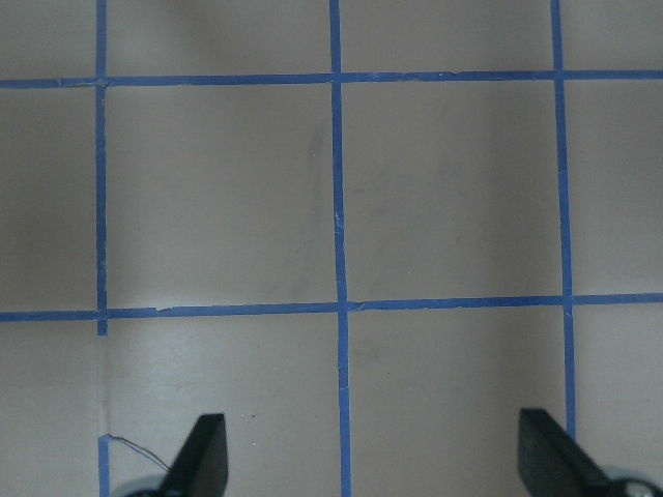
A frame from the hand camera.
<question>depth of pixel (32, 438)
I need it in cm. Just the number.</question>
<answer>48.8</answer>
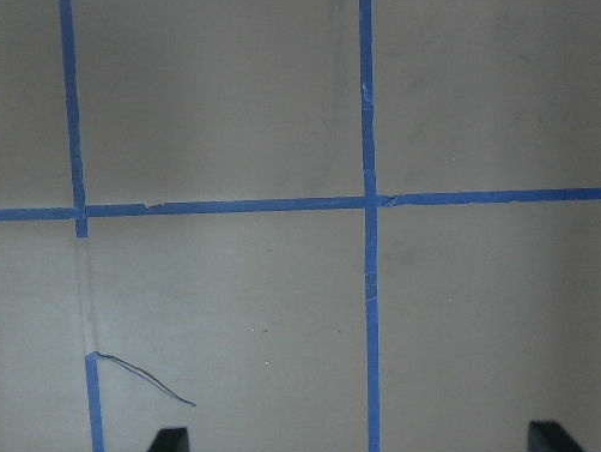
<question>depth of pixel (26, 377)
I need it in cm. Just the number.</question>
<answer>49.2</answer>
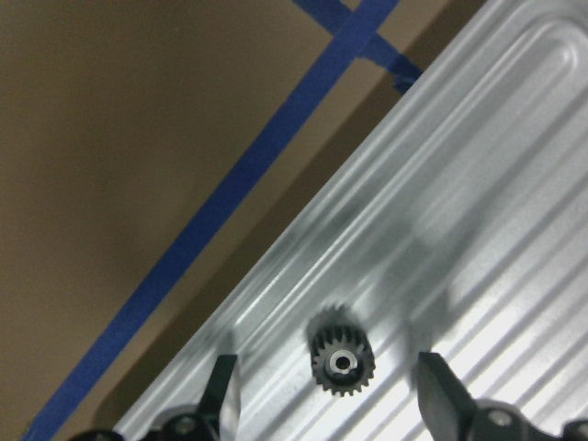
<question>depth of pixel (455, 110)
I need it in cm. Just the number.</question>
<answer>14.4</answer>
